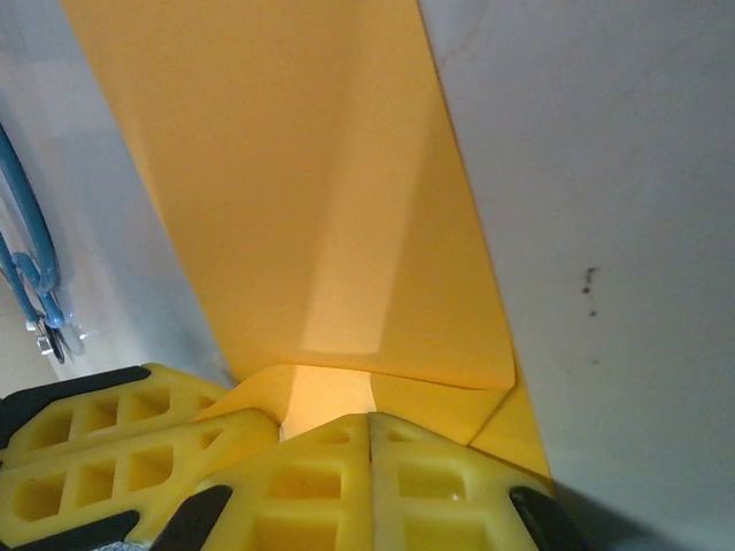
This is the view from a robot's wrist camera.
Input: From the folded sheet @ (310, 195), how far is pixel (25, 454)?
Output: 3.8 in.
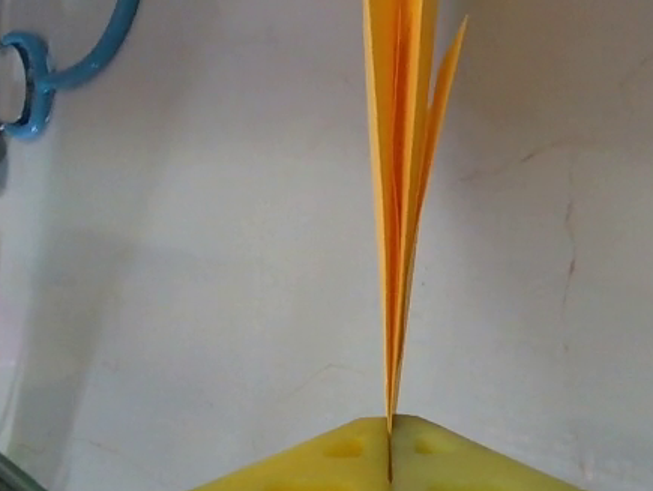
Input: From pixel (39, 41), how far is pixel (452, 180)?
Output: 12.2 in.
